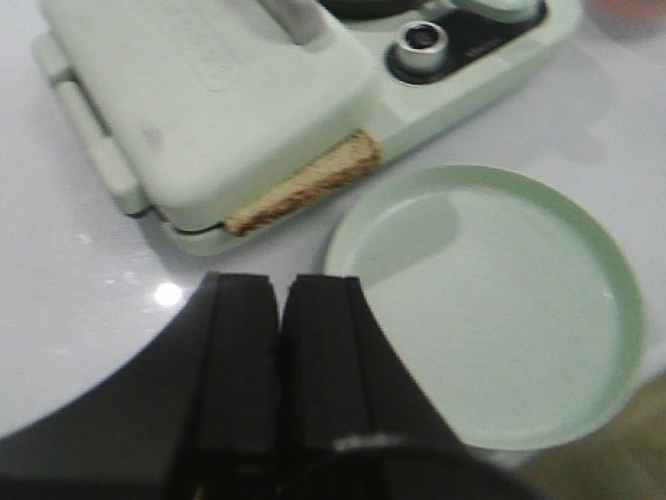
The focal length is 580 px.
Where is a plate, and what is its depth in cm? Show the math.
Location: (505, 299)
Endpoints: (404, 174), (604, 423)
Span in the image = √((604 - 404)² + (423 - 174)²) = 319 px
Real span ≈ 18.7 cm
Depth = focal length × real span / span in the image = 580 × 18.7 / 319 = 34.0 cm
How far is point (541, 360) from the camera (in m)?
0.346
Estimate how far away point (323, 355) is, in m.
0.088
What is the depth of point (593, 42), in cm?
48.9
